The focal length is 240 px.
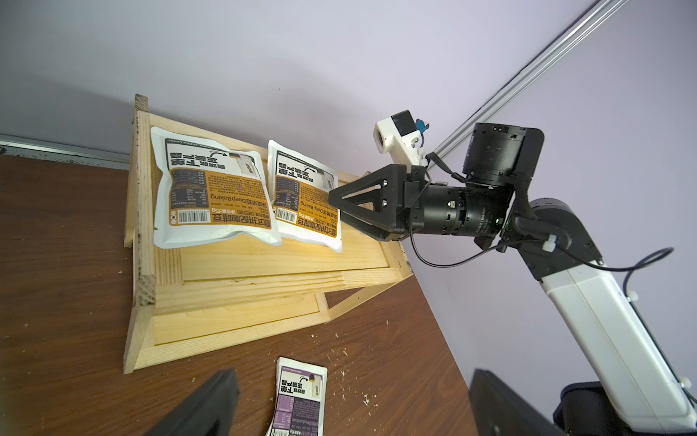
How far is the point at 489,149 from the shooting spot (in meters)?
0.25

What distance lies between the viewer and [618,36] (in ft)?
1.69

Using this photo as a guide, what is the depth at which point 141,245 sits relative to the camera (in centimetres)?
16.3

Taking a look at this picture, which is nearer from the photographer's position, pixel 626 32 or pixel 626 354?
pixel 626 354

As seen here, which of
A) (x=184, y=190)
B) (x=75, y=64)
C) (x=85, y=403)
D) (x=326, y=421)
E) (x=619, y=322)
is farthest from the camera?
(x=326, y=421)

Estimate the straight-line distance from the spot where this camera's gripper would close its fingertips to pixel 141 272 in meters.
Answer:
0.15

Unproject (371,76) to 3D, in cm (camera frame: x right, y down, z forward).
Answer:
(4.3, -27.3, 45.7)

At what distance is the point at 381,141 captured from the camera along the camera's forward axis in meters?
0.31

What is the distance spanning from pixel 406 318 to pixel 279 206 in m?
0.52

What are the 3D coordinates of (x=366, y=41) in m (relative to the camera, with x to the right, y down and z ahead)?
(0.029, -0.292, 0.398)

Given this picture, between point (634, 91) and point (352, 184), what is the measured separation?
667 millimetres

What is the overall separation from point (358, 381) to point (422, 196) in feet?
1.25

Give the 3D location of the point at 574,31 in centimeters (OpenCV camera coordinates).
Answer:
(49.4, -41.5, 53.6)

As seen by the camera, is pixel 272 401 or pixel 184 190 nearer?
pixel 184 190

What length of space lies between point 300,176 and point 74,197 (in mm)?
328

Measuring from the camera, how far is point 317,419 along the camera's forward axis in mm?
387

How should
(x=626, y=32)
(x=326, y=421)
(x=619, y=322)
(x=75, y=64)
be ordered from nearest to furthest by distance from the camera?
(x=619, y=322) → (x=75, y=64) → (x=326, y=421) → (x=626, y=32)

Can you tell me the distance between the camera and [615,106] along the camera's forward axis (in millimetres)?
521

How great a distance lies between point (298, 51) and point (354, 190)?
0.25 meters

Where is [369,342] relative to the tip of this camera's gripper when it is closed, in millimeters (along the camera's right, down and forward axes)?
(46, 177, 448)

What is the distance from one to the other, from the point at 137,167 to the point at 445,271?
75.7 cm

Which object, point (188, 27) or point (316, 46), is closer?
point (188, 27)

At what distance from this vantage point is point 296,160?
299 mm

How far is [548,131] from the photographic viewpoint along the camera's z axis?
595mm

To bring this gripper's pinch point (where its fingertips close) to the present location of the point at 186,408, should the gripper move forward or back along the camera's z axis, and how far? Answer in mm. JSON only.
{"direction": "back", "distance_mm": 25}

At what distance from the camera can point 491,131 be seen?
0.793 feet

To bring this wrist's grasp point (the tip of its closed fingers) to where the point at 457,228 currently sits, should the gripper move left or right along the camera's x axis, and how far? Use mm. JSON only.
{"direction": "right", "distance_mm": 122}
